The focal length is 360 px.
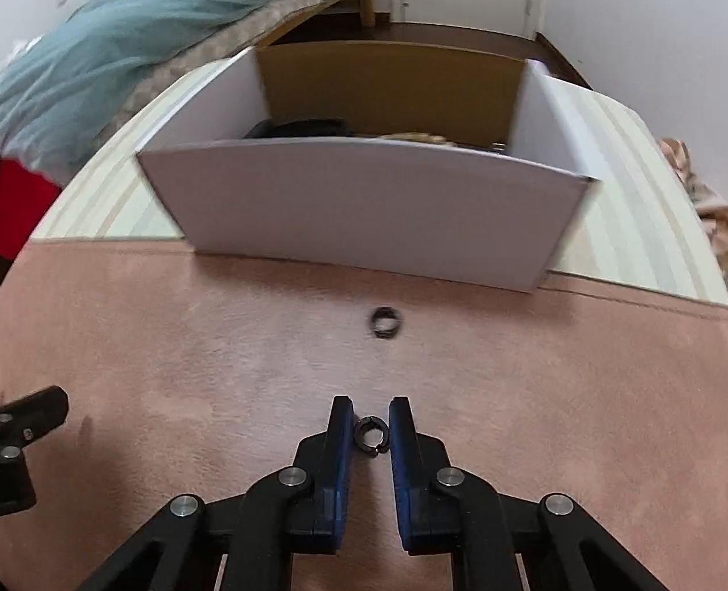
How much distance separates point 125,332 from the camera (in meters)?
0.15

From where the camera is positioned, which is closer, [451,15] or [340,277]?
[340,277]

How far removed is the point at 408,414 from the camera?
0.11m

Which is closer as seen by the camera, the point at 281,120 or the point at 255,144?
the point at 255,144

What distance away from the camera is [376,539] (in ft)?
0.34

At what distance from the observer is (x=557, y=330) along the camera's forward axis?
14.3 centimetres

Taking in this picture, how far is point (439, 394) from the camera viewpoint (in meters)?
0.13

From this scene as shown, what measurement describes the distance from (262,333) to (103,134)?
1.303 feet

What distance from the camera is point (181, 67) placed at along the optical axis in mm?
433

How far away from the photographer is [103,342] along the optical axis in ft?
0.50

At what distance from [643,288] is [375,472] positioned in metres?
0.17

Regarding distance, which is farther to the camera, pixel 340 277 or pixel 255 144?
pixel 340 277

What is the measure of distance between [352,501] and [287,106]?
234 mm

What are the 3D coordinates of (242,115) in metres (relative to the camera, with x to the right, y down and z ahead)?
(-0.075, -0.112, 0.191)

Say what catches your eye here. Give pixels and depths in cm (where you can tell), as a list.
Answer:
- white box [361, 214]: 13.5 cm
- dark bracelet [304, 129]

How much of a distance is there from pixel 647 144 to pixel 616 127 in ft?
0.12

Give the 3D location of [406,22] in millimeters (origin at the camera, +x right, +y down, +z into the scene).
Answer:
(264, -1777, 1787)

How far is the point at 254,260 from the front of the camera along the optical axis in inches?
6.80
